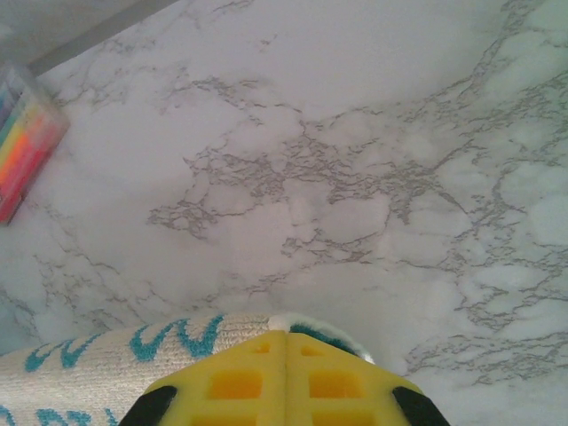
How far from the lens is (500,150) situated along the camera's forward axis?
161 millimetres

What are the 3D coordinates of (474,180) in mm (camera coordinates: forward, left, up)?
(165, -91, 17)

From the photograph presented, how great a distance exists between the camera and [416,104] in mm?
181

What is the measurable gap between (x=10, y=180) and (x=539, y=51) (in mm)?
418

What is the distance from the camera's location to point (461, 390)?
0.160 meters

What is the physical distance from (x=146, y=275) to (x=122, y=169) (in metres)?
0.091

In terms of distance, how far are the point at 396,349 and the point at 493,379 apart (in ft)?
0.141

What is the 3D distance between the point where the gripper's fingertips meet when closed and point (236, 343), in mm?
16

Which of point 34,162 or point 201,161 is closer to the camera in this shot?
point 201,161

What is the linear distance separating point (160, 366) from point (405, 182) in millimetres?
140

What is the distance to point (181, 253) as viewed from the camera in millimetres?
245

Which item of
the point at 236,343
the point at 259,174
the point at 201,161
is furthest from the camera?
the point at 201,161

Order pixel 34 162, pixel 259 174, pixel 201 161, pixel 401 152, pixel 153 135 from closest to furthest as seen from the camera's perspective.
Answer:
1. pixel 401 152
2. pixel 259 174
3. pixel 201 161
4. pixel 153 135
5. pixel 34 162

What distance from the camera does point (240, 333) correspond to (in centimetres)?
10.1

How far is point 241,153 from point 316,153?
5.3 cm

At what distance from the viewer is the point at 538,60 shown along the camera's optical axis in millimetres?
158

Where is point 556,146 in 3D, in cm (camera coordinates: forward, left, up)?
(15.2, -12.0, 3.0)

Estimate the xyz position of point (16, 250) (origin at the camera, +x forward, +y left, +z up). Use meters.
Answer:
(0.344, 0.266, -0.035)

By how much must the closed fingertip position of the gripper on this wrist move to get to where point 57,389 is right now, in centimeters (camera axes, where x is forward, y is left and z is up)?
(3.8, 8.7, -3.0)

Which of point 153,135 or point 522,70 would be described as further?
point 153,135

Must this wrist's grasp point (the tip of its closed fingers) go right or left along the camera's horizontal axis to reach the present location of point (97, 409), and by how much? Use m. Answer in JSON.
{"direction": "left", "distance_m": 0.069}

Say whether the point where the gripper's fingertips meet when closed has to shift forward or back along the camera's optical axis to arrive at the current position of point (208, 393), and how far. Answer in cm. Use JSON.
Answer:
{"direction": "back", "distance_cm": 2.8}

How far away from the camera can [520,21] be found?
16.2 centimetres

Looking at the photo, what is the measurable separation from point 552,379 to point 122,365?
0.171 m

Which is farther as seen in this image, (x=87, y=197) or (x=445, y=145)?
(x=87, y=197)

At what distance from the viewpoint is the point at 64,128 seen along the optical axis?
321 millimetres

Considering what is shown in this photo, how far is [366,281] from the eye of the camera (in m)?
0.185
